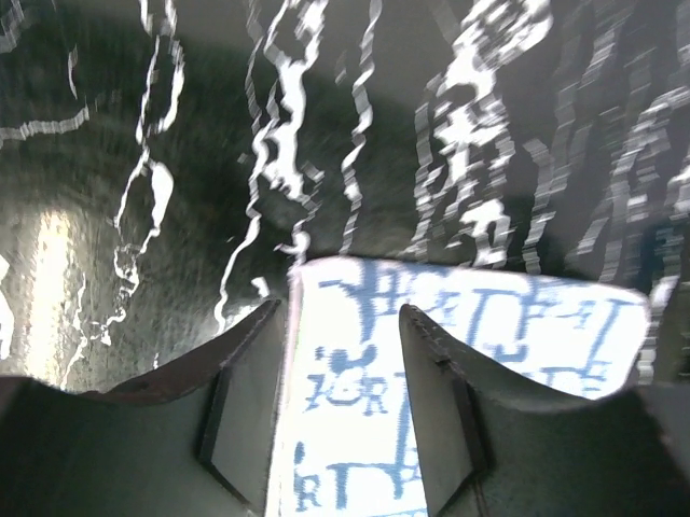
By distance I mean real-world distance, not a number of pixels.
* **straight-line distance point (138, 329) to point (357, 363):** 11 centimetres
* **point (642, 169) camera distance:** 30 centimetres
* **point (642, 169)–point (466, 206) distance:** 16 centimetres
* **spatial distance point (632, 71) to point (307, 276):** 26 centimetres
